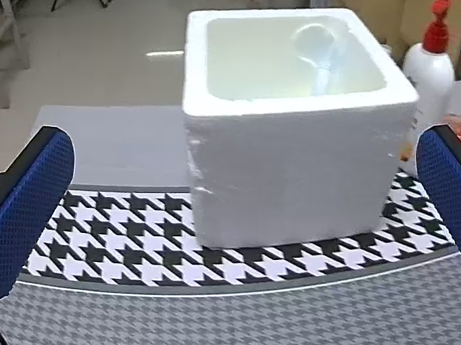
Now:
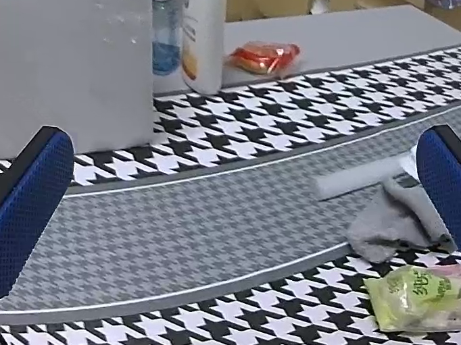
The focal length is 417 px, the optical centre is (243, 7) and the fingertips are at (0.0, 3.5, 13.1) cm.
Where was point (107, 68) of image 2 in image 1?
[358, 174]
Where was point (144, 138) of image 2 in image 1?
[367, 225]
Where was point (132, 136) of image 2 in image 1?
[358, 224]
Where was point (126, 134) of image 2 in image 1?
[353, 223]
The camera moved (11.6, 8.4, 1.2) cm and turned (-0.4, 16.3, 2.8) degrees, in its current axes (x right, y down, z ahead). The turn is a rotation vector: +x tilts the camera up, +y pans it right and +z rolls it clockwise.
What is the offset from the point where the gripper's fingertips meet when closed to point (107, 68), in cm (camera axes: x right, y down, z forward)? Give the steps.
Match in image 1: (358, 174)
Lens distortion: too large to triangulate
Depth by eye ≈ 31.1 cm
Right of the camera ≈ -10.6 cm
Down from the camera ≈ 4.8 cm
Offset = (right, down, depth) - fingertips = (-10.6, 4.8, 31.1) - (0.0, 3.5, 13.1) = (-10.6, 1.3, 18.0) cm
Would closing now pinch that exact spot? no
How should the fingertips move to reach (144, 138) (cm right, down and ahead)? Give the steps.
Match in image 1: (367, 225)
Lens distortion: too large to triangulate
Depth by eye ≈ 35.1 cm
Right of the camera ≈ -8.8 cm
Down from the camera ≈ 11.6 cm
Offset = (right, down, depth) - fingertips = (-8.8, 11.6, 35.1) - (0.0, 3.5, 13.1) = (-8.8, 8.1, 22.0) cm
Would closing now pinch that exact spot? no
